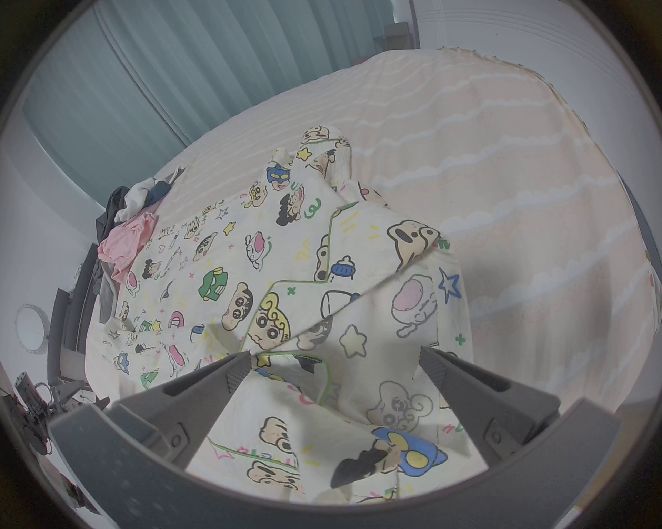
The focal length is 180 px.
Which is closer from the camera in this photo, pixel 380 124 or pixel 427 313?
pixel 427 313

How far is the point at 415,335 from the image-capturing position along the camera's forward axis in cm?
11.8

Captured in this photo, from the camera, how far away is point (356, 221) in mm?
141

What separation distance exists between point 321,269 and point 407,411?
0.127 m

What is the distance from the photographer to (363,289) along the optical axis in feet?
0.415

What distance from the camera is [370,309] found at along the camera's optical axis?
131 millimetres

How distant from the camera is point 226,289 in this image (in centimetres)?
19.6

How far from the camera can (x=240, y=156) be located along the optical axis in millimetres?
375

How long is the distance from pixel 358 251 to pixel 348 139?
21.7cm

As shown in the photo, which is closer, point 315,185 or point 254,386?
point 254,386

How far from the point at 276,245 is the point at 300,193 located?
0.197 ft

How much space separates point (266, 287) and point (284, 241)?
2.03 inches

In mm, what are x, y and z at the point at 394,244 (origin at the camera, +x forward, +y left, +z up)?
(123, -45, 15)

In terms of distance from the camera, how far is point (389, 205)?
0.178 metres

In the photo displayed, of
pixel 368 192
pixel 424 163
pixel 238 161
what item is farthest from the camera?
pixel 238 161

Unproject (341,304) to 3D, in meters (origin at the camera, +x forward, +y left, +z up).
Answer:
(0.128, -0.007, -0.029)

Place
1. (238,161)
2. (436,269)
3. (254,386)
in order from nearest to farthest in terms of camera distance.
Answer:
(254,386)
(436,269)
(238,161)

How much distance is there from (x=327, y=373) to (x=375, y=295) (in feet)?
0.224

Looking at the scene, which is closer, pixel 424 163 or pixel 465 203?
pixel 465 203

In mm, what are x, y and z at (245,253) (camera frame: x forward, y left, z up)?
(208, 106, 13)

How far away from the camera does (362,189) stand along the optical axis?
16.0 centimetres

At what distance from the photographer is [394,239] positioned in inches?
4.88

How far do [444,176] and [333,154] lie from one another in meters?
0.130
